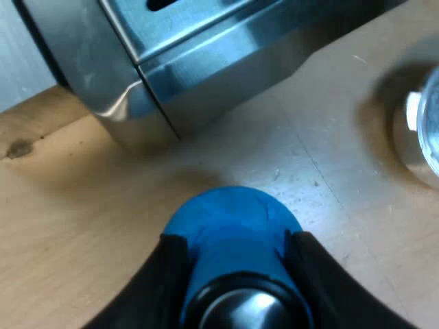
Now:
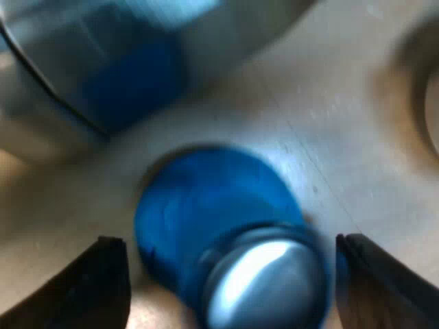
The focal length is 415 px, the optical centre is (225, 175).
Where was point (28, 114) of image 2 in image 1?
[145, 118]
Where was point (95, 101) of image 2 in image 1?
[178, 113]
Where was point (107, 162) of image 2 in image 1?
[173, 157]
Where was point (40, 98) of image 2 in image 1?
[152, 109]
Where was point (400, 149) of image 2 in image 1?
[378, 157]
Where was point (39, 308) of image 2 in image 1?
on the gripper
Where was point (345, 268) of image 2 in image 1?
on the gripper
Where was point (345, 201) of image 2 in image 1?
[337, 192]
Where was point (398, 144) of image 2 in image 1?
[376, 153]
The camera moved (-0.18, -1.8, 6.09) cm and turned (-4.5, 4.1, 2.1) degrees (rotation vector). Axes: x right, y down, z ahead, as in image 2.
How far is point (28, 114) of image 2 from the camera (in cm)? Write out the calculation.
In image 1: (145, 118)
Lens distortion: small
With the camera's turn undone = (145, 118) rotated by (4.5, -4.1, -2.1) degrees = (110, 87)
Shift in x = 110 - 28 = 82 px
Pixels from centre = 110 - 225 = -115 px
Depth = (focal length * move right - pixels from centre * move ahead) / shift = (415 * (-0.18) - (-115) * 6.09) / 82 = (-74.7 - (-700.35)) / 82 = 625.65 / 82 = 7.6 cm
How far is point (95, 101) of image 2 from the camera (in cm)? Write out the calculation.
In image 1: (178, 113)
Lens distortion: small
With the camera's turn undone = (178, 113) rotated by (4.5, -4.1, -2.1) degrees = (144, 81)
Shift in x = 144 - 95 = 49 px
Pixels from centre = 144 - 225 = -81 px
Depth = (focal length * move right - pixels from centre * move ahead) / shift = (415 * (-0.18) - (-81) * 6.09) / 49 = (-74.7 - (-493.29)) / 49 = 418.59 / 49 = 8.5 cm
